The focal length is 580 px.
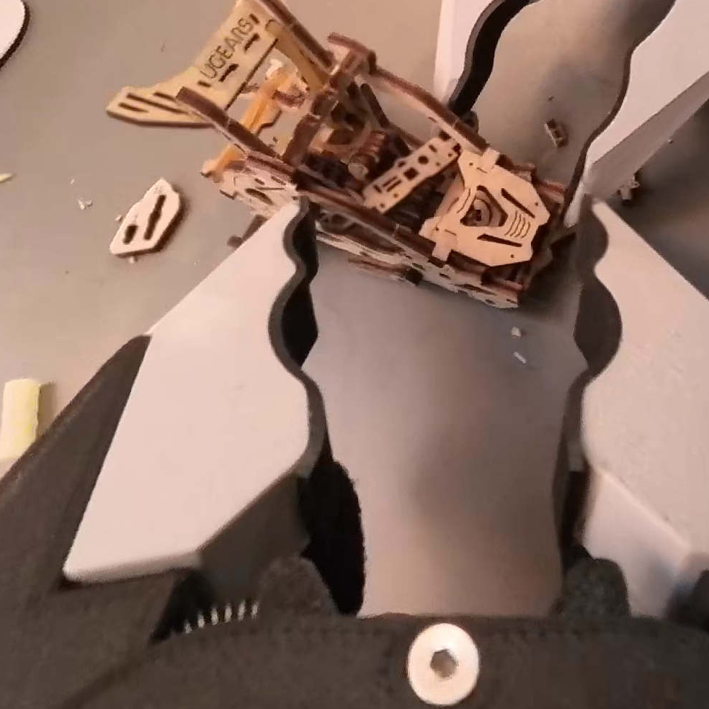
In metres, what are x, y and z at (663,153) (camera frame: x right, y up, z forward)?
(0.095, 0.061, 0.158)

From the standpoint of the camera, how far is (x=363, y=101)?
0.16 metres

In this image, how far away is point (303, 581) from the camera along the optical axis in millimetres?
64

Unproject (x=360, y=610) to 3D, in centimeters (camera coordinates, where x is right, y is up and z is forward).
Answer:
(0.3, -6.4, 16.4)

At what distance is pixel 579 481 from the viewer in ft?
0.23

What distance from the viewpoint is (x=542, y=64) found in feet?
0.60

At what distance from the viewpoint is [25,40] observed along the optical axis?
293 millimetres

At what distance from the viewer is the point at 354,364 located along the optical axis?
0.18m

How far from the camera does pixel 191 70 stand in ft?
0.46

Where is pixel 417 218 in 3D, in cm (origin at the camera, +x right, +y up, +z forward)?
(1.8, 3.9, 16.1)

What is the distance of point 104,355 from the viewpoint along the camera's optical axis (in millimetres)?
219

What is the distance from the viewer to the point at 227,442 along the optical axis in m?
0.08

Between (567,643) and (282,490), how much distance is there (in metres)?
0.04

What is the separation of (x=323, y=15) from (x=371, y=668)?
0.24 m
